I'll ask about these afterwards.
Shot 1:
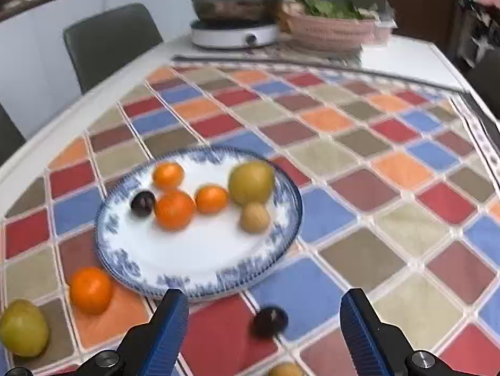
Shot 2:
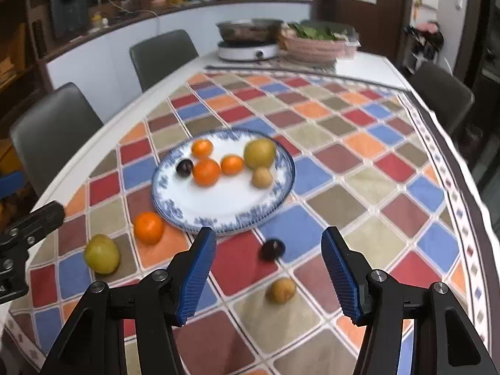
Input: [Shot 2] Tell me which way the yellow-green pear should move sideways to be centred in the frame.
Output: right
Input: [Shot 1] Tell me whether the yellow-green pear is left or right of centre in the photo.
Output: left
